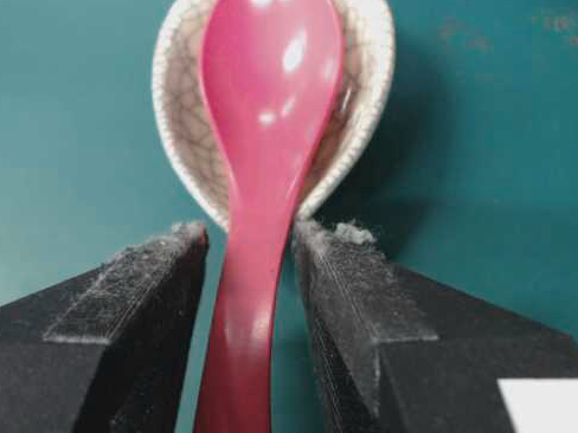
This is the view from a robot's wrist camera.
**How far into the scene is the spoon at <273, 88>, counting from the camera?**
I'd estimate 19.2 cm.

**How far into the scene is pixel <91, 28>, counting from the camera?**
I'd estimate 24.8 cm.

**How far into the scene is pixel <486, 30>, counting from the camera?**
I'd estimate 22.7 cm.

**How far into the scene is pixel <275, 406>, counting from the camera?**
I'd estimate 18.4 cm.

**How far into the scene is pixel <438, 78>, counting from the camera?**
I'd estimate 22.1 cm.

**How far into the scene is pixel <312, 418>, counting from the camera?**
I'd estimate 18.1 cm.

